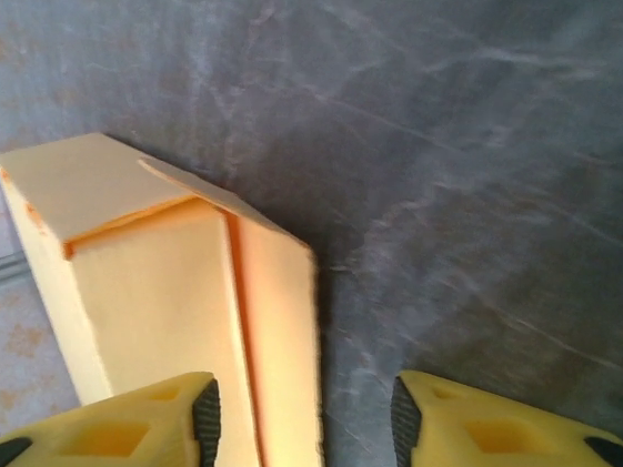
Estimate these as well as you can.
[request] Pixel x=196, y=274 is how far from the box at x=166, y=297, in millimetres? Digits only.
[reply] 10
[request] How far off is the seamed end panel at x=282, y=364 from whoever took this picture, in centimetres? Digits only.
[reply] 12.4
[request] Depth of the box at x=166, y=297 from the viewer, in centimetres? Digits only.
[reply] 11.4
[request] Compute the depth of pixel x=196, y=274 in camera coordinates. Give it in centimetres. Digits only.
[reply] 11.6
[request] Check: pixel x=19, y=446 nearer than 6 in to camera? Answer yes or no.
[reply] yes
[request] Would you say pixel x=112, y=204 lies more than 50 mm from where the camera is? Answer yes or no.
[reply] yes
